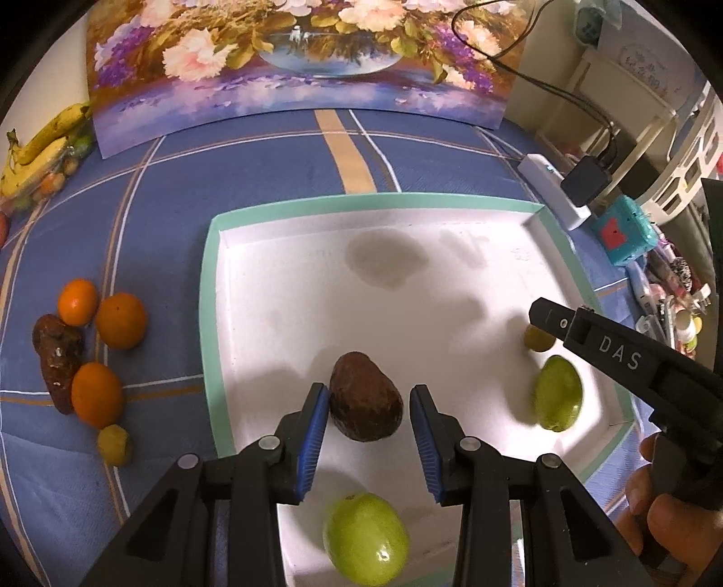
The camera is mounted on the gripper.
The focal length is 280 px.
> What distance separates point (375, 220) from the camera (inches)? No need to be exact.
Estimated at 8 in.
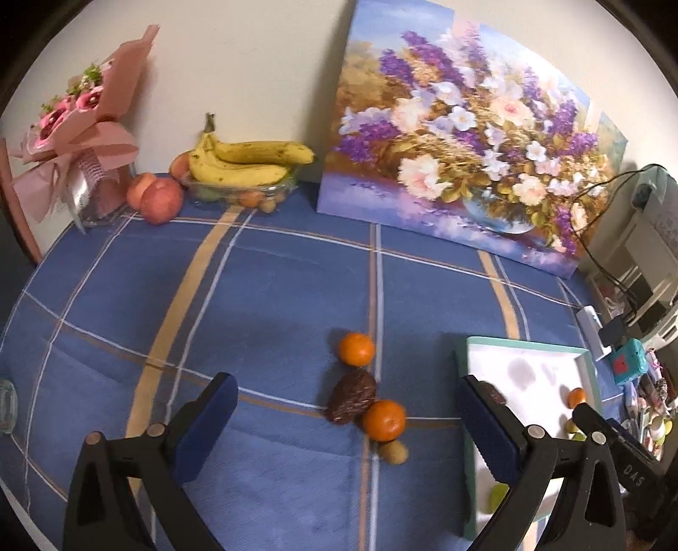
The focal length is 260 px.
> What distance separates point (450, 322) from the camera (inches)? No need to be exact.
Estimated at 12 in.
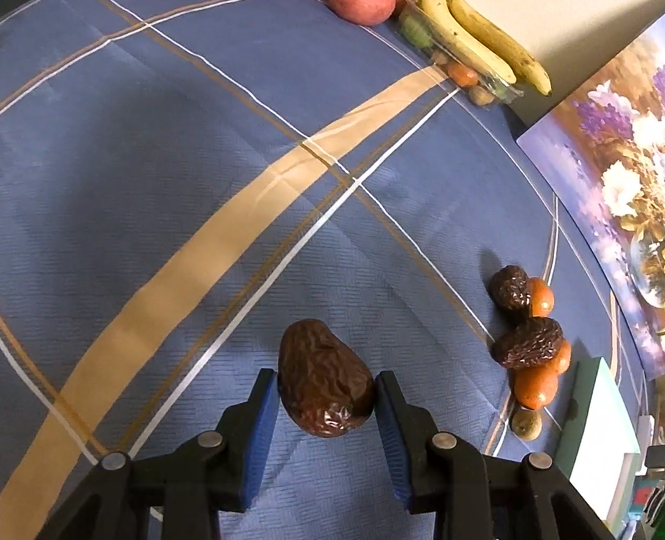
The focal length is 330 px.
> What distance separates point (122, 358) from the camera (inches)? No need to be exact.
Estimated at 5 in.
